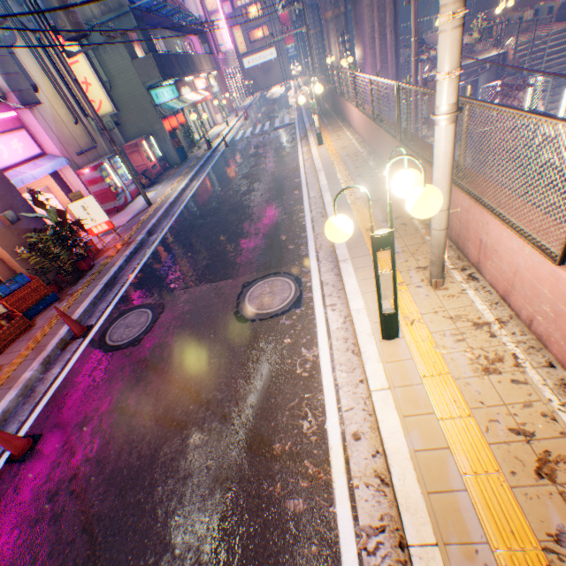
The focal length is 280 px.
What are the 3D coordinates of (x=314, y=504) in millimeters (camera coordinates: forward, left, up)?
(2871, -319, -2248)

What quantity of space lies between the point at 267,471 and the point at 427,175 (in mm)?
5544

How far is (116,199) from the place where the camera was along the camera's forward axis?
12930 mm

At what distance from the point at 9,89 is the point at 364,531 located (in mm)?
15225

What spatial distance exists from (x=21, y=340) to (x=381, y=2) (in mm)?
18938

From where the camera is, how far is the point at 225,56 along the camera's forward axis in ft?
118

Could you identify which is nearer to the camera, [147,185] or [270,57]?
[147,185]

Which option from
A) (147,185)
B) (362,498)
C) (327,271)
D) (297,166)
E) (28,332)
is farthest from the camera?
(147,185)

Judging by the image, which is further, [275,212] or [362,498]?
[275,212]

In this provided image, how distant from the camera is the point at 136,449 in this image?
3.90 m

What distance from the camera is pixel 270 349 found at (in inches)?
181

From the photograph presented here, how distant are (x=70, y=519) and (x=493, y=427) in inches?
193

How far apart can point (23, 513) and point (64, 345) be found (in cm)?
340

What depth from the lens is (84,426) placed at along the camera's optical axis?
4.46 m

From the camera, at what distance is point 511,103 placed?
1046 cm

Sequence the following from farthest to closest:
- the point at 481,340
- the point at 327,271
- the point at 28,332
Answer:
the point at 28,332
the point at 327,271
the point at 481,340

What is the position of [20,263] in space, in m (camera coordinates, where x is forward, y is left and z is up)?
(7.55, 7.00, 0.53)

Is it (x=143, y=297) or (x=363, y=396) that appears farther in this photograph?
(x=143, y=297)

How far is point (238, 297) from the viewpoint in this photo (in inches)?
233

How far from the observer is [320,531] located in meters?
2.70

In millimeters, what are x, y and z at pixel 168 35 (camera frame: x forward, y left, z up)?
(21031, 8511, 18369)

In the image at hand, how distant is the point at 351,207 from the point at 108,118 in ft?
49.5

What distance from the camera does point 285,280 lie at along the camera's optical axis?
590 centimetres
